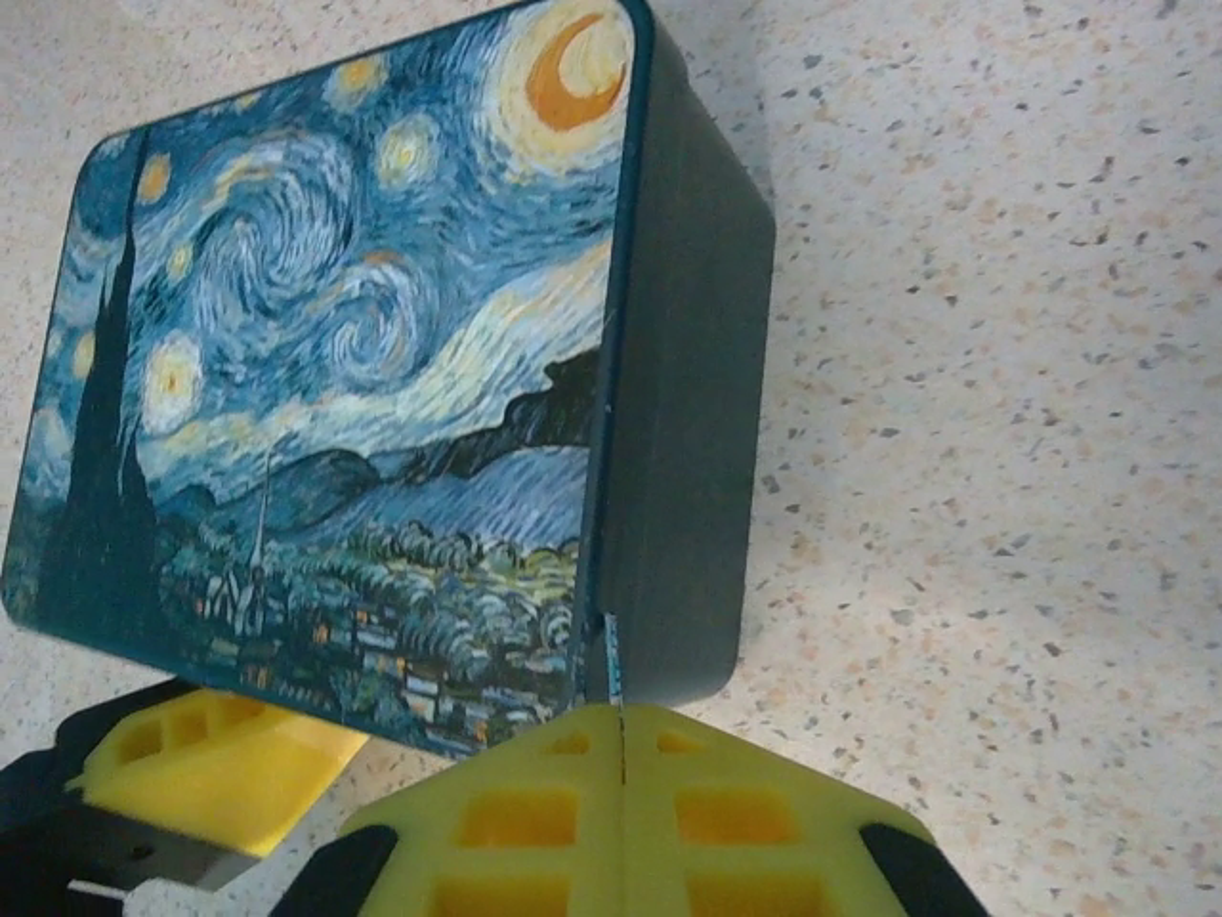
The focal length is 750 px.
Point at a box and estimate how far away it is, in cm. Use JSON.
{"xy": [396, 402], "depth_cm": 12.9}
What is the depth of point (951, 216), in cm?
16.2
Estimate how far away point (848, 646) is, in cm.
16.0
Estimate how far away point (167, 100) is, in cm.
33.1
